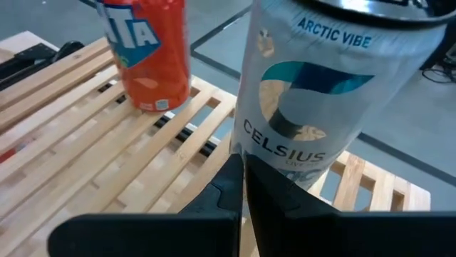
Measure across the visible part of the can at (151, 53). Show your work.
Actual span ≈ 5.7 cm
Edges: (114, 56), (187, 52)
Apparent span = √((187 - 114)² + (56 - 52)²) = 73 px
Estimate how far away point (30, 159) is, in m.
0.192
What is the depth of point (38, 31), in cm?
199.4
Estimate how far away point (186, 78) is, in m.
0.214
